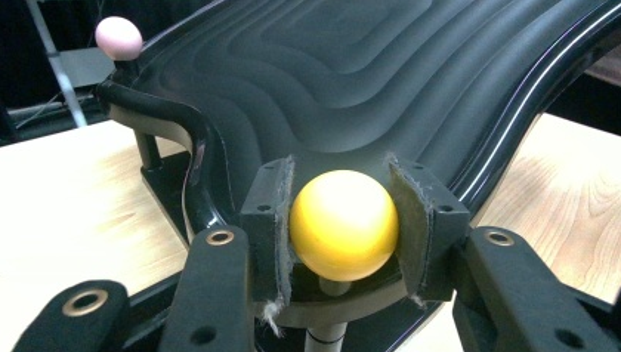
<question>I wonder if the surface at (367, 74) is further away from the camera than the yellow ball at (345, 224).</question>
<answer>Yep</answer>
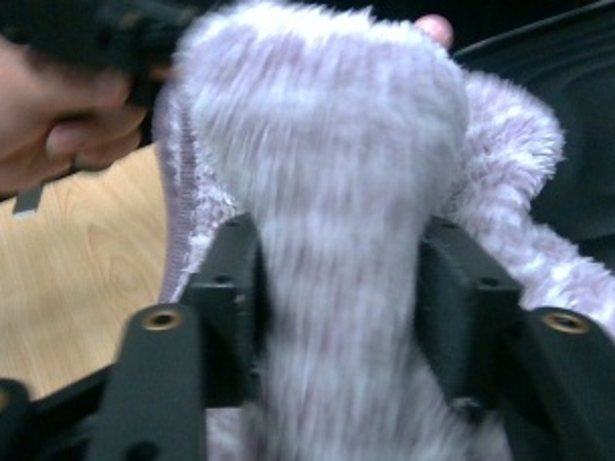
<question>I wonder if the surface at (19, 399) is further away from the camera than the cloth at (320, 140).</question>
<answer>Nope</answer>
